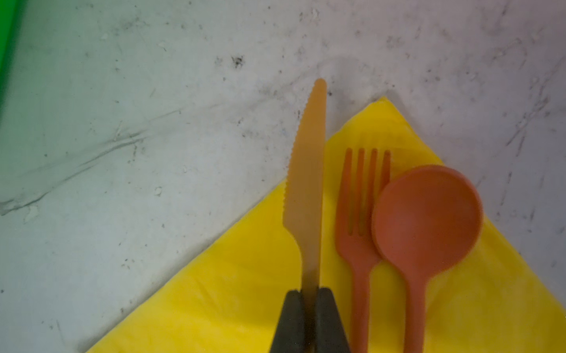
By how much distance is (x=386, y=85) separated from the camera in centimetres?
11.3

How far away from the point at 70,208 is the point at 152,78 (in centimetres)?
7.8

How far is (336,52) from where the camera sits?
0.386ft

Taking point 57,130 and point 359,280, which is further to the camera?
point 57,130

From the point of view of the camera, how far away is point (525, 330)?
0.101 meters

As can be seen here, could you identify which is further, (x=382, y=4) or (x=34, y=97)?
(x=34, y=97)

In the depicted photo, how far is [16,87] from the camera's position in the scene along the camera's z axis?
15.9 centimetres

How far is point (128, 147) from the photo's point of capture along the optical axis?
14.3 cm

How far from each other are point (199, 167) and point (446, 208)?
0.111 metres

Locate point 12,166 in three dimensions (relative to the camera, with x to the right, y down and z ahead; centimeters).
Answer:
(-14.8, -0.6, 16.0)

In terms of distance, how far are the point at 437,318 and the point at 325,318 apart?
0.063 metres

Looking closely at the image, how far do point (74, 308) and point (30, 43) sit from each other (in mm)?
138

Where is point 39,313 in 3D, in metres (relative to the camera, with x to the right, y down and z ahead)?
(-0.127, 0.067, 0.158)

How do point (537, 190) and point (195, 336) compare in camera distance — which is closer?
point (537, 190)

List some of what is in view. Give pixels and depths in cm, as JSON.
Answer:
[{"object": "orange spoon", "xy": [426, 217], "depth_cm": 10.0}, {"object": "orange fork", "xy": [359, 217], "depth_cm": 11.2}, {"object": "orange plastic knife", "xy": [306, 185], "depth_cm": 9.6}]

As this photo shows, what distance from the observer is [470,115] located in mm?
105

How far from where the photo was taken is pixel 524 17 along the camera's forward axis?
0.099 metres

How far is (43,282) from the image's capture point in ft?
0.516
